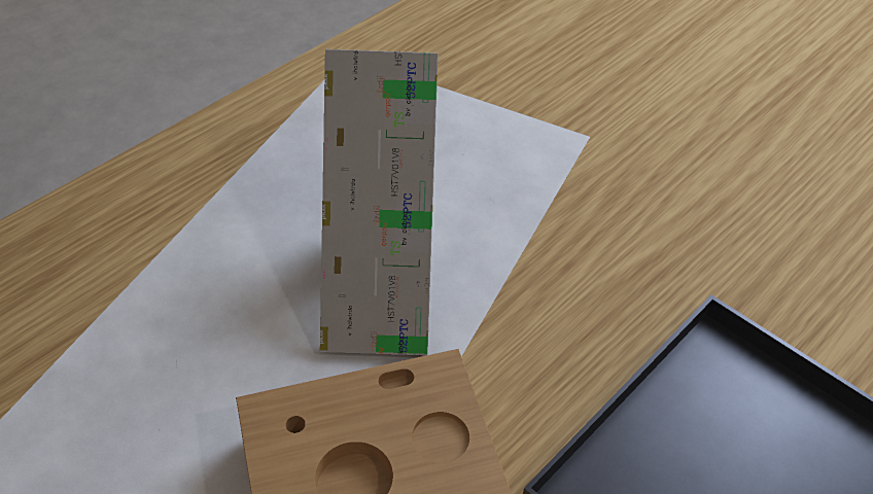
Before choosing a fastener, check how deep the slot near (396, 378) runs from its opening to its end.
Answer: ~1 centimeter.
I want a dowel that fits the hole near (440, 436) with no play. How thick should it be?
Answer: ~4 centimeters.
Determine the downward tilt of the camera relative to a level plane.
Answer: ~48°.
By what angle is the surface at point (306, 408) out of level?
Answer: ~0°.
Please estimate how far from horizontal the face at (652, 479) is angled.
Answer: ~0°.
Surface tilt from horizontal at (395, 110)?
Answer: ~50°.
